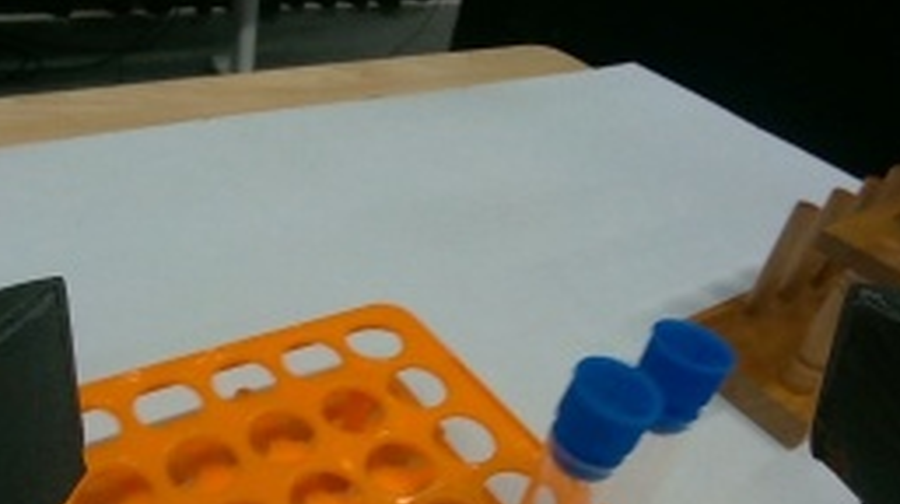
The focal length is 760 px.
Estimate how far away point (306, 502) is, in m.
0.192
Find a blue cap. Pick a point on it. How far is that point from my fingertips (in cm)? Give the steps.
Where the fingertips would meet: at (439, 331), depth ~ 11.4 cm
Blue cap: at (607, 411), depth ~ 13.1 cm
Ahead = object depth - fingertip depth = 13.1 - 11.4 = 1.7 cm
Right of the fingertips ~ 3.0 cm
Down from the fingertips ~ 1.5 cm
Distance = sqrt(ahead**2 + right**2 + down**2) = sqrt(1.7**2 + 3.0**2 + 1.5**2) = 3.8 cm
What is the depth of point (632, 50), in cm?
126.2
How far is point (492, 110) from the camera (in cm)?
52.7
